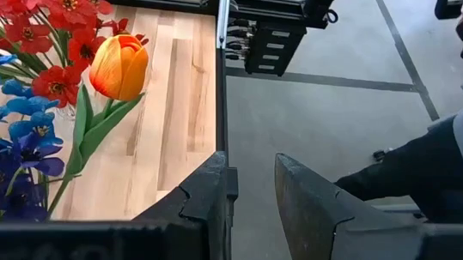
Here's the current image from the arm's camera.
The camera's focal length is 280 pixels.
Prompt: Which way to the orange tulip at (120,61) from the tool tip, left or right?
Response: Left

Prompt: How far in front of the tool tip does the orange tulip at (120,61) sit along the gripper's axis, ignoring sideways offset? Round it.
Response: 8 cm

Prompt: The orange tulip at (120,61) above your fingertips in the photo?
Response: Yes

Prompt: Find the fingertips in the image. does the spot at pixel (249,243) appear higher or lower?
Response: Lower

